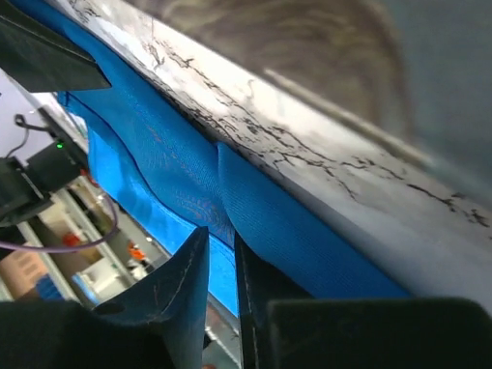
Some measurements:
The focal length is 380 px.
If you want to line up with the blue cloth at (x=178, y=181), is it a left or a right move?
Pretty sure it's left.
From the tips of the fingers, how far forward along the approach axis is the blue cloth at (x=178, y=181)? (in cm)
2.0 centimetres along the approach axis.
